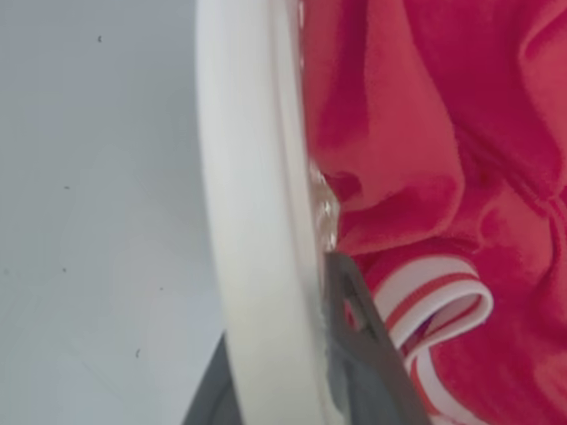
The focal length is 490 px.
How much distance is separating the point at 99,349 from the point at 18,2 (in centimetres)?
17.4

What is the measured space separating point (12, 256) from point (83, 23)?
119 mm

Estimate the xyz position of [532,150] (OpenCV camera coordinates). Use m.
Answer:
(0.061, -0.015, 0.118)

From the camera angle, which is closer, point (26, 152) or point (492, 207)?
point (492, 207)

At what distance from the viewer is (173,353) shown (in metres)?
0.246

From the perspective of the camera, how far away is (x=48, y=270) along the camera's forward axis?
0.814 ft

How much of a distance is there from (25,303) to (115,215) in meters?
0.063

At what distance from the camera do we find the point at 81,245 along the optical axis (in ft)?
0.812

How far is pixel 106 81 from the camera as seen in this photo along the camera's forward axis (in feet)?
0.803

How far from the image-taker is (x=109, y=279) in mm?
247

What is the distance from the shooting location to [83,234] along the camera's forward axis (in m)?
0.247

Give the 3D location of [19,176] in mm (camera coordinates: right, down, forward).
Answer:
(-129, -18, 247)

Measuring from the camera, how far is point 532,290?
0.122 meters

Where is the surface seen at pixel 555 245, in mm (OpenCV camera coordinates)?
(70, 8, 122)

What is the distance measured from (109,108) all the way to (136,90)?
1.6 centimetres

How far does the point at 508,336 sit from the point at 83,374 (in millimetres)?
207

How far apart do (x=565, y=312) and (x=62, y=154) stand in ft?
0.741

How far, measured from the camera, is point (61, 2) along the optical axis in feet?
0.804

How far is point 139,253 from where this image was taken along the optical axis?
9.69 inches
